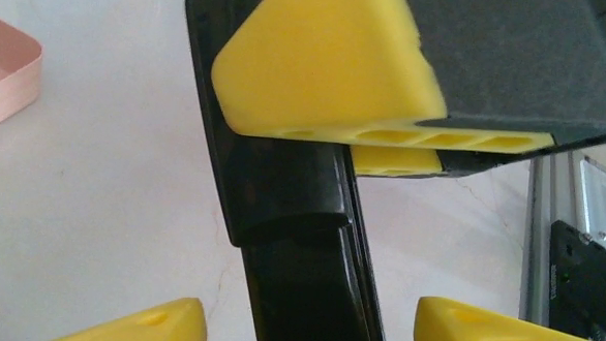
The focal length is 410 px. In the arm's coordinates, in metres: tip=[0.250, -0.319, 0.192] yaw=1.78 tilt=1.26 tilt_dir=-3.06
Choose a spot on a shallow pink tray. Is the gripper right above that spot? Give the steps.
Shallow pink tray: at (5, 54)
Spot straight below the gripper: (310, 318)
Offset right in the picture ~ -0.201 m
Offset up in the picture ~ 0.248 m
Picture right, in the arm's axes = (cos(yaw), sin(yaw)) = (cos(1.78), sin(1.78)) = (-0.208, 0.978)
Picture up, in the arm's axes = (-sin(yaw), cos(yaw)) = (-0.978, -0.208)
Move = offset right * picture right + offset up * picture up = -0.201 * (-0.208, 0.978) + 0.248 * (-0.978, -0.208) = (-0.201, -0.248) m
New position = tip + move = (0.250, -0.319) + (-0.201, -0.248) = (0.049, -0.567) m
Distance to move = sqrt((-0.201)**2 + (-0.248)**2) = 0.319 m
Lined up (within 0.02 m)? 0.319 >= 0.02, so no
